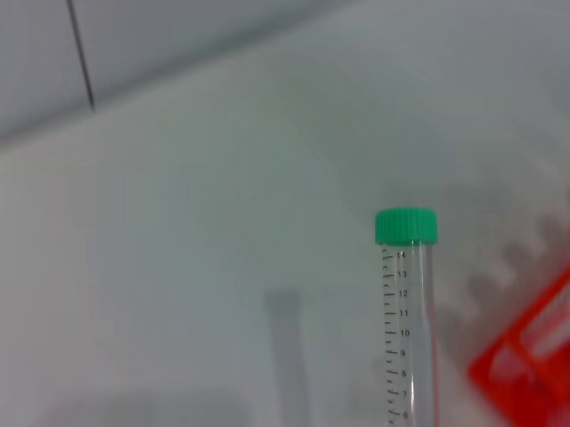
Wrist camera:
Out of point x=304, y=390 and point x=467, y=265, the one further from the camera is point x=467, y=265.
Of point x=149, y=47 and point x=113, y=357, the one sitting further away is point x=149, y=47.
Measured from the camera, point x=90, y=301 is 31.3 cm away.
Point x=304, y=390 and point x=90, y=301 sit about 13.1 cm from each other.
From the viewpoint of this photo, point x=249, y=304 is 32.4 cm away.
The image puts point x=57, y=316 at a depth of 30.6 cm.
